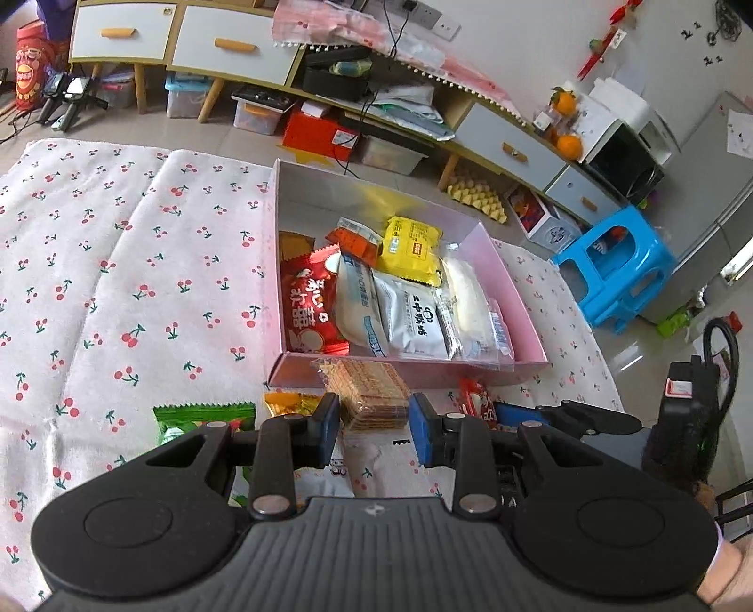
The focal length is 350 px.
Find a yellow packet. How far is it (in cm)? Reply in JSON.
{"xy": [409, 245], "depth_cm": 32.2}
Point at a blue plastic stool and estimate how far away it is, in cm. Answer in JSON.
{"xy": [626, 277], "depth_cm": 106.5}
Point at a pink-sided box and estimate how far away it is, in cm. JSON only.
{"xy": [309, 203], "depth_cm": 32.8}
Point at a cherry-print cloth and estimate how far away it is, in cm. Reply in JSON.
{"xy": [134, 260], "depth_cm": 21.8}
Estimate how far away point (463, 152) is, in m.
1.062
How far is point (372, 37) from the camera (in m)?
0.737
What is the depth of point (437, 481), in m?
0.231
